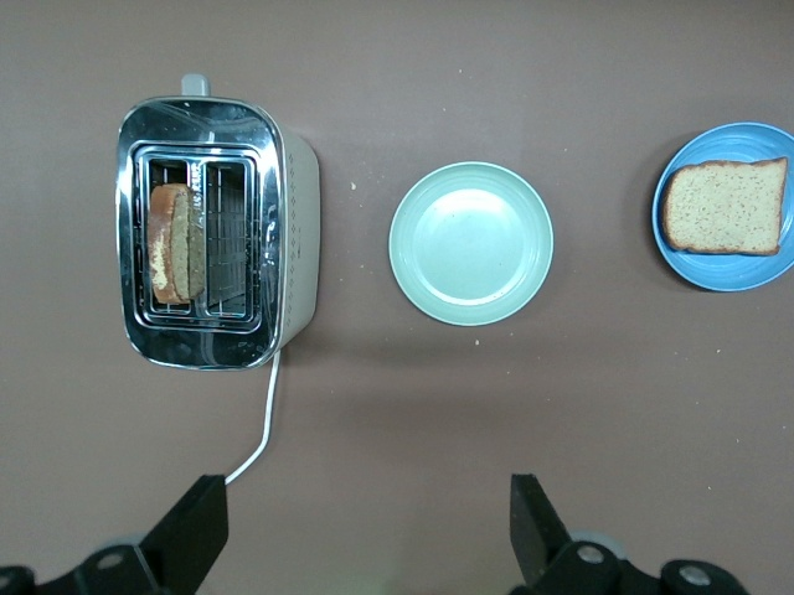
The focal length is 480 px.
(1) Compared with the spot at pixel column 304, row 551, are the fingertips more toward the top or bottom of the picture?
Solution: top
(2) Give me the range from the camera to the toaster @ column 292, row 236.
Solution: about 0.46 m
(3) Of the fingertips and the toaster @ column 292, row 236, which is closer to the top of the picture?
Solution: the toaster @ column 292, row 236
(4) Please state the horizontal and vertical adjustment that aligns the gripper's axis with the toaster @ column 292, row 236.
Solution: 0.09 m to the left and 0.10 m up
